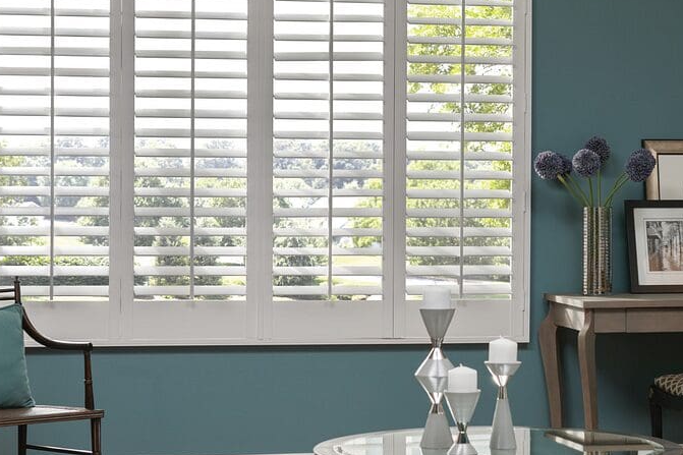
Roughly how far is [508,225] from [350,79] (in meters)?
0.86

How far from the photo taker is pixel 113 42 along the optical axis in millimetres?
5342

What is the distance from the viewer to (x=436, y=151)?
217 inches

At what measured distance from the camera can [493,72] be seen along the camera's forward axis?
5574 millimetres

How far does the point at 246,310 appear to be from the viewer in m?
5.42

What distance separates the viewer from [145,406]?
5406mm

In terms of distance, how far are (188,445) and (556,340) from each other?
1506 millimetres

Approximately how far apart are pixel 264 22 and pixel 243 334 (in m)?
1.21

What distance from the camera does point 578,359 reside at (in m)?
5.56

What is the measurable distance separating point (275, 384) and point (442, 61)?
144 cm

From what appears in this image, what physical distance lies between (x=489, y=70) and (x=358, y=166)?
0.66 metres

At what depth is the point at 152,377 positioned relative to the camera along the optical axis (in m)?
5.40

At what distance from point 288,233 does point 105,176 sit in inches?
28.6

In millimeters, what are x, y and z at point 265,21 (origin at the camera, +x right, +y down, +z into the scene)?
(-295, -797, 5420)

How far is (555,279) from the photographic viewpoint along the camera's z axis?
5637mm

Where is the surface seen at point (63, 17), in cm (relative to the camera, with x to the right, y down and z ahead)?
(-105, -79, 533)

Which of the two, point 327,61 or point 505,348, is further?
point 327,61

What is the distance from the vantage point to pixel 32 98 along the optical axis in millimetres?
5309

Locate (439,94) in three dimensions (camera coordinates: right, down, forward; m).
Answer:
(0.39, -0.53, 5.54)

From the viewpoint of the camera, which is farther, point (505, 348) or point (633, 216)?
point (633, 216)
